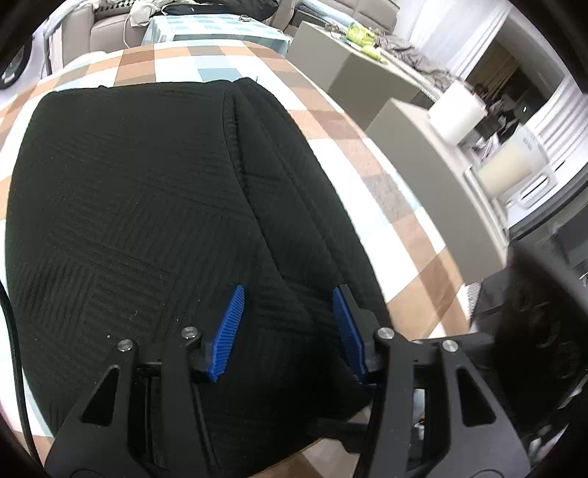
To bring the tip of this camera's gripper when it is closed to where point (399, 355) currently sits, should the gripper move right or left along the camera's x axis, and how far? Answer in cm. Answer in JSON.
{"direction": "right", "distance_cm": 3.8}

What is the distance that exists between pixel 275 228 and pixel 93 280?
128 mm

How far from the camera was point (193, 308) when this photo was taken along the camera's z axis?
0.116m

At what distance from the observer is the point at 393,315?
0.196 metres

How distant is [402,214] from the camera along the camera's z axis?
27.2 cm

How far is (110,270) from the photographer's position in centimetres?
10.7

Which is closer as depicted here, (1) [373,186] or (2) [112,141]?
(2) [112,141]

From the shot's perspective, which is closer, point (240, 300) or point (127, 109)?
point (240, 300)

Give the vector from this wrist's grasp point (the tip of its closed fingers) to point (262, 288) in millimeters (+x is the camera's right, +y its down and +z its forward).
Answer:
(-14, -2, 2)

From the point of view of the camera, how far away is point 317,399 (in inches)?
4.38

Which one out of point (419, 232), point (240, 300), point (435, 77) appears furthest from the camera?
point (435, 77)

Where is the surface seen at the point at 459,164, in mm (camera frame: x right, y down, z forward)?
(364, -144, 359)

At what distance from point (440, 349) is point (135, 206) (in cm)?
18.5

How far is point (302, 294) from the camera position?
0.140m

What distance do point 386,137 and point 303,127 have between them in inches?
8.65

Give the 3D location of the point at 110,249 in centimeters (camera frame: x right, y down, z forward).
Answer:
(-11.2, 1.1, 11.3)

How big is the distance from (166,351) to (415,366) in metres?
0.088

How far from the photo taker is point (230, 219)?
148 millimetres

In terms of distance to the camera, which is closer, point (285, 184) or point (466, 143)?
point (285, 184)

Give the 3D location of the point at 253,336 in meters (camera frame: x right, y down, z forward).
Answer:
(-0.019, 0.058, 0.118)

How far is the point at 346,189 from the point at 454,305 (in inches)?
8.65

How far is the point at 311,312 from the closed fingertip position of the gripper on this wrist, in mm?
22

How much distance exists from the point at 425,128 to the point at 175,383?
1.680 feet

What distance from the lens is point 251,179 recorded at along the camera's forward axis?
0.557ft

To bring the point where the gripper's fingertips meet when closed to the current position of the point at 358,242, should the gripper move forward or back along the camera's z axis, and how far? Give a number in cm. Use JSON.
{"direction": "forward", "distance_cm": 4.6}

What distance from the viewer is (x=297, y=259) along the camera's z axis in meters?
0.148

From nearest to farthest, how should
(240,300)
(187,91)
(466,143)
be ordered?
(240,300), (187,91), (466,143)
